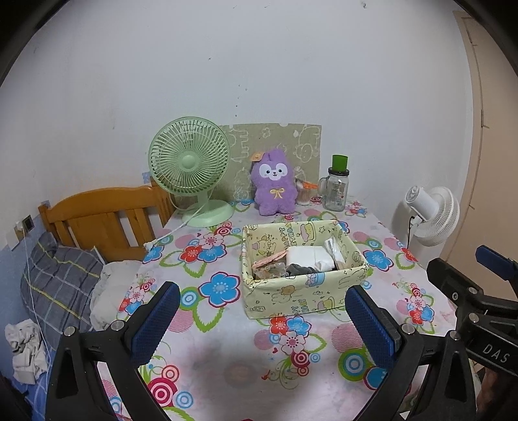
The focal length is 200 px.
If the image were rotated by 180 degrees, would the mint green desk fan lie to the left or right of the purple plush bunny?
right
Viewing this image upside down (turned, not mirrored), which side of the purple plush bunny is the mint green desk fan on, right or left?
right
